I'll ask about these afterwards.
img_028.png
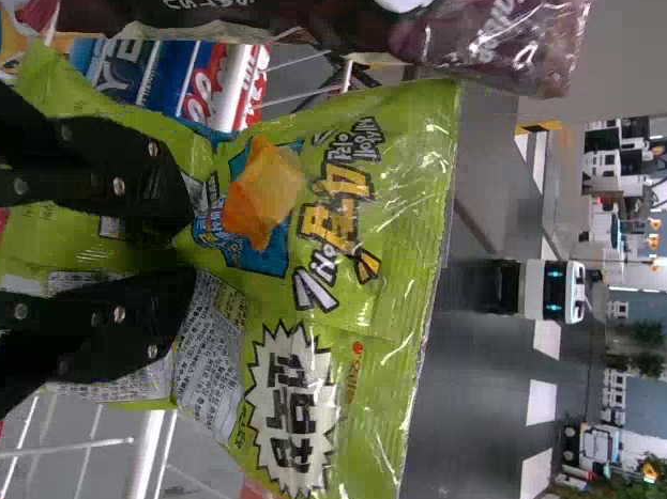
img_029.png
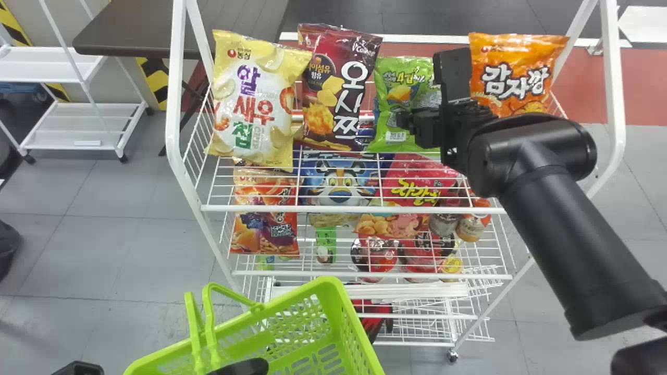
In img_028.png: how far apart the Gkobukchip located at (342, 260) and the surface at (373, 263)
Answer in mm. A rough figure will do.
About 10 millimeters, straight-line.
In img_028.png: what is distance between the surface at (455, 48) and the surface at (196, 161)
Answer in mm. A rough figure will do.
Around 109 millimeters.
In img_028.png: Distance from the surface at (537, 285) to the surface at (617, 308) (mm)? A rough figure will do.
Close to 3570 millimeters.
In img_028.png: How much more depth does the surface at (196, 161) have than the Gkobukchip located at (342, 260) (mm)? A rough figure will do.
Close to 43 millimeters.
